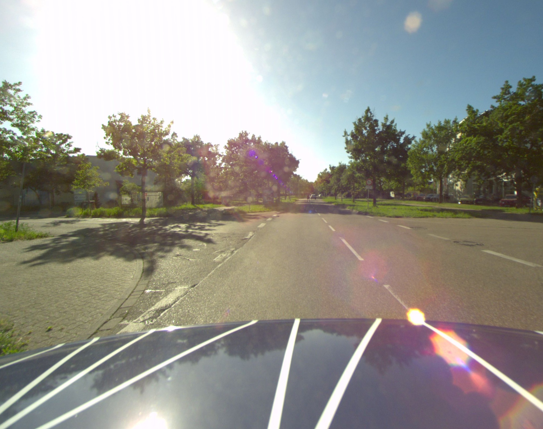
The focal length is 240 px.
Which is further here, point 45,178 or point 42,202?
point 42,202

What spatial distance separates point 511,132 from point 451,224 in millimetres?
10348

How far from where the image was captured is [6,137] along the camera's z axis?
36.8ft

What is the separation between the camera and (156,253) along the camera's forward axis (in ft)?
25.5

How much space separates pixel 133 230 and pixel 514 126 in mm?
26017

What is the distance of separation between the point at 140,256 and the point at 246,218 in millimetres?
9995

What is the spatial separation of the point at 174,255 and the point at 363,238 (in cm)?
634

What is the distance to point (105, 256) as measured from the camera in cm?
764

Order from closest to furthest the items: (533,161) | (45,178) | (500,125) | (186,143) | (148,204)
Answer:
(533,161), (500,125), (148,204), (186,143), (45,178)

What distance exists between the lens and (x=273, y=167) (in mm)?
31871

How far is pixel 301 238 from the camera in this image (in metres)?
9.26

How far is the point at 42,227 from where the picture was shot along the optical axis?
1529cm

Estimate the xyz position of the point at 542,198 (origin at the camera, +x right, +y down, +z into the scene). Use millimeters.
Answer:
(20400, -1179, 15819)

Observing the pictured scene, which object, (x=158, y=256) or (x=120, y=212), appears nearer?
(x=158, y=256)

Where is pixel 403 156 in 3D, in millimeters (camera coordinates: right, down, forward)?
(12818, -5568, 21640)

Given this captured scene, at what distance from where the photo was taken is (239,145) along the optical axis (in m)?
47.5

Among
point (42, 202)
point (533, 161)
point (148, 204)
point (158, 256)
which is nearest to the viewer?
point (158, 256)

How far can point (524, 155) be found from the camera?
1680cm

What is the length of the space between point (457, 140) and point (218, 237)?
36.1 m

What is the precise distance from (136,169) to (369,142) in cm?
2137

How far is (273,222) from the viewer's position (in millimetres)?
14696

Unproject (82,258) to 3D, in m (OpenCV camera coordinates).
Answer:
(-5.22, 1.20, 7.49)
